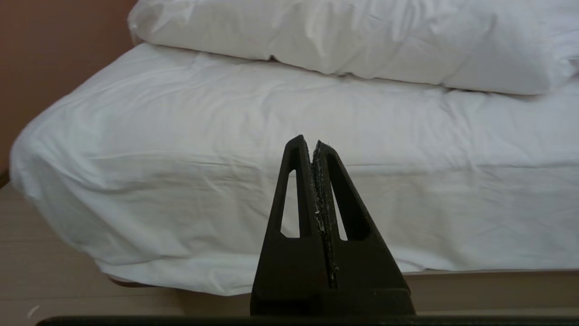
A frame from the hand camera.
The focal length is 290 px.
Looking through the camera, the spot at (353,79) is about 543 millimeters away.
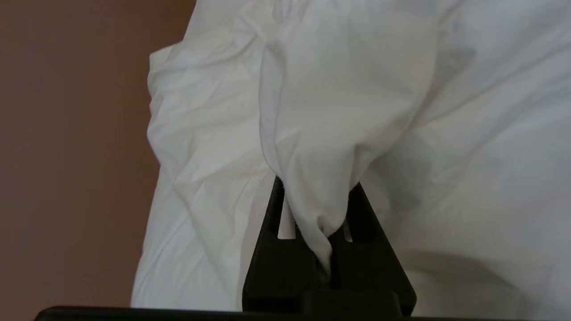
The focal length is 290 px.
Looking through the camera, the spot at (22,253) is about 1028 millimeters away.
